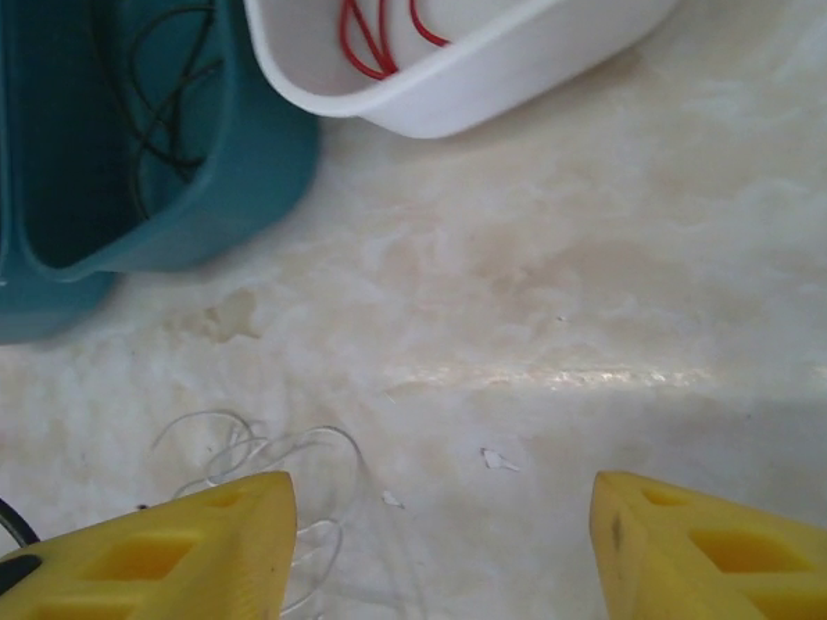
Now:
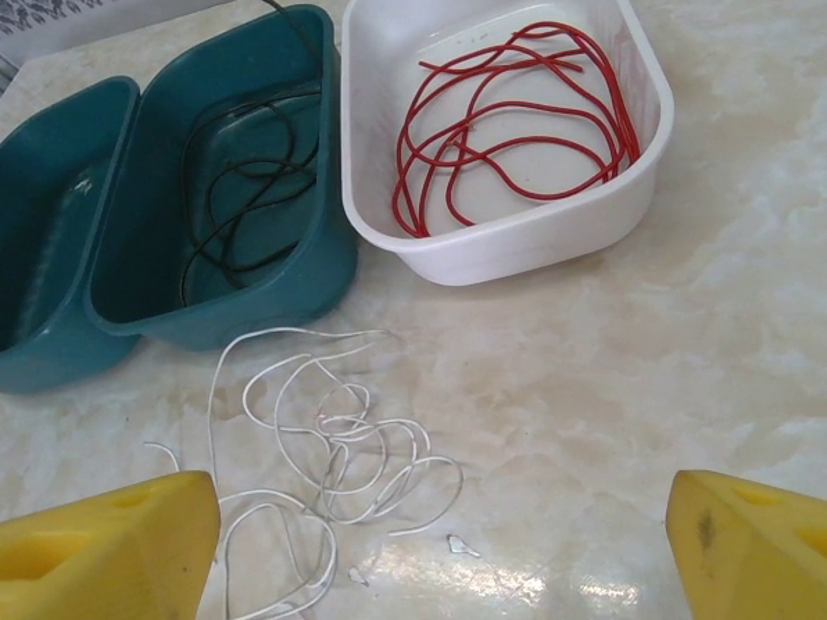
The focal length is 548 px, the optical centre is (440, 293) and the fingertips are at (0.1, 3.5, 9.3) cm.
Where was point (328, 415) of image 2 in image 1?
[326, 325]
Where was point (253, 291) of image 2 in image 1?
[189, 201]
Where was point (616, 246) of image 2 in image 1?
[657, 31]
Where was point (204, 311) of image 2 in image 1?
[155, 231]
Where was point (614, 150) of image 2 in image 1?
out of view
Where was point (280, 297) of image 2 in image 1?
[231, 198]
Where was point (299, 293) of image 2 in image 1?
[251, 188]
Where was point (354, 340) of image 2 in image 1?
[337, 229]
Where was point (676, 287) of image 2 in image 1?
[751, 80]
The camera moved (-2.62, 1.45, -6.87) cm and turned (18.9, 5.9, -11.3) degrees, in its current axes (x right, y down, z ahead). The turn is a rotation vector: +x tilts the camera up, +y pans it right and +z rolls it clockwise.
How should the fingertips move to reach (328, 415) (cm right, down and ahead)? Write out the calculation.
In image 1: (326, 325)
Lens distortion: small
With the camera's turn undone = (326, 325) rotated by (-18.9, -5.9, 11.3) degrees = (231, 487)
Disparity in x = 231 − 328 = -97 px
Pixels from centre = 231 − 440 = -209 px
Depth = (focal length × move right − pixels from centre × move ahead) / disparity = (548 × (-2.62) − (-209) × (-6.87)) / (-97) = (-1435.76 − 1435.83) / (-97) = -2871.59 / (-97) = 29.6 cm
Right of the camera = (x − centre x) × depth / focal length = (328 − 440) × 29.6 / 548 = -6.0 cm
Down from the camera = (y − centre y) × depth / focal length = (415 − 293) × 29.6 / 548 = 6.6 cm
From the fingertips = (right, down, depth) − fingertips = (-6.0, 6.6, 29.6) − (0.1, 3.5, 9.3) = (-6.1, 3.1, 20.3) cm
If I closed now, would that point be between the fingertips? no
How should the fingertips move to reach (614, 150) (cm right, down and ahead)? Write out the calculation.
In image 1: out of view, so can't triangulate
Depth ≈ 30.0 cm
Right of the camera = (x − centre x) × depth / focal length = (614 − 440) × 30.0 / 548 = 9.5 cm
Down from the camera = (y − centre y) × depth / focal length = (150 − 293) × 30.0 / 548 = -7.8 cm
From the fingertips = (right, down, depth) − fingertips = (9.5, -7.8, 30.0) − (0.1, 3.5, 9.3) = (9.4, -11.3, 20.7) cm
If I closed now, would that point be between the fingertips? no
